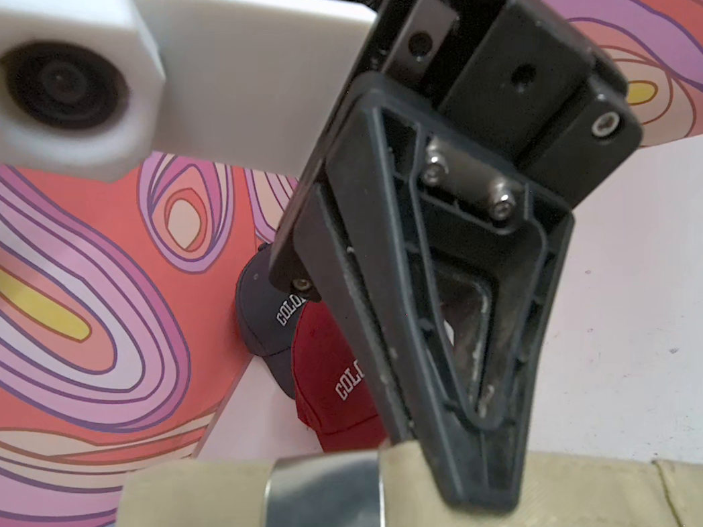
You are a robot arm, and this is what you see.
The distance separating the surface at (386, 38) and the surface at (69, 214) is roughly 0.543 m.
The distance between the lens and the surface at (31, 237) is 0.511 m.
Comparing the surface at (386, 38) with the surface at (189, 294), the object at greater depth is the surface at (189, 294).
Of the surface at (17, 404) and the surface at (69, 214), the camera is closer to the surface at (17, 404).
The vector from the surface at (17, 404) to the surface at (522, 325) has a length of 0.537 m.
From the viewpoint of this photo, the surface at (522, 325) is 0.098 m away.
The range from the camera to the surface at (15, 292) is 0.490 m.
